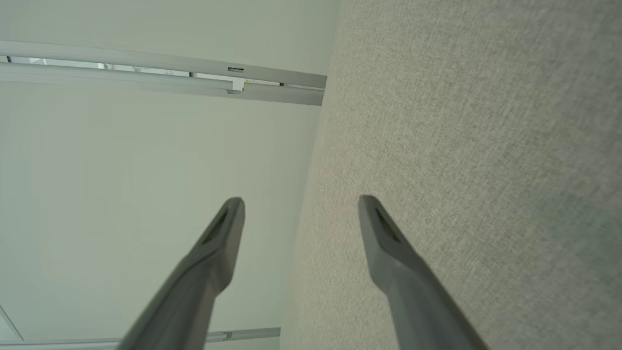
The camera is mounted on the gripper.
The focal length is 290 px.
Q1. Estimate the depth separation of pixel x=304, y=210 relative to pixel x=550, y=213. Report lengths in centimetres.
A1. about 34.9 cm

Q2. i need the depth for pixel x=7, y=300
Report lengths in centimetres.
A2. about 83.7 cm

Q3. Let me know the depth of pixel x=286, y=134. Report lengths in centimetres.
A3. about 75.9 cm

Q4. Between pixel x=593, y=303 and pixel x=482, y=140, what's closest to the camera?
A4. pixel x=593, y=303

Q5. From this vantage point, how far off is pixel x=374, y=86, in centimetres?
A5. about 24.8 cm

